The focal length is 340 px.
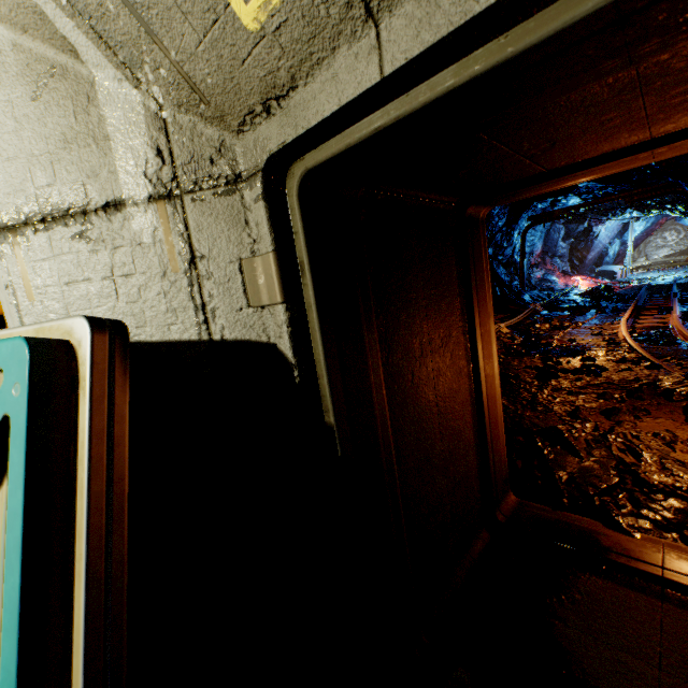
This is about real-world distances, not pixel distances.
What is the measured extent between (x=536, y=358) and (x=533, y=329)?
331 centimetres

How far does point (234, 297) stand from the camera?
1.35 metres

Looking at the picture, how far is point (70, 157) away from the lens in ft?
4.34

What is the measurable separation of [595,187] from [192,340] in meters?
14.7

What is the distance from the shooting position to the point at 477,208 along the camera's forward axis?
7.71 feet

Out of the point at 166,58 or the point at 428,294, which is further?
the point at 428,294

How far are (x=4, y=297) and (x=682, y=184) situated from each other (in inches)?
573

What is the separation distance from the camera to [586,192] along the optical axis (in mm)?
12258

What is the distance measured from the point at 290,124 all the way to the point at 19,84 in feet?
3.69

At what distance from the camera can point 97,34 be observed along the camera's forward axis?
1129 mm

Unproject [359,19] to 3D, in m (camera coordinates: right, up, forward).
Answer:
(0.04, 0.77, 0.81)

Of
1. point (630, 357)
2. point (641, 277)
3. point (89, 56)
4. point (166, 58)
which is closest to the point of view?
point (166, 58)

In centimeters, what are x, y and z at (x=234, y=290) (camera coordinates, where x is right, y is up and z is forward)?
(-43, 21, 134)

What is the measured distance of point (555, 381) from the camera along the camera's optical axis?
16.9 ft

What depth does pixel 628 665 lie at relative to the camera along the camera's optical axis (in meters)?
1.62

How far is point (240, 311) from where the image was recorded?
4.44ft

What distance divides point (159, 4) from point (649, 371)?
6.58 meters

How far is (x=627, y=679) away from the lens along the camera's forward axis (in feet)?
5.13

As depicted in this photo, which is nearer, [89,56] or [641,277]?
[89,56]

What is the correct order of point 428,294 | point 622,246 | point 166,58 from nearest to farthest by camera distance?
point 166,58
point 428,294
point 622,246

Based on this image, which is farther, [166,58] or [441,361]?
[441,361]

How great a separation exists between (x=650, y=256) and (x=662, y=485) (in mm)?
41001

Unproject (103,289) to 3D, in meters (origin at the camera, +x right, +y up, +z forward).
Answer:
(-0.97, 0.22, 1.40)
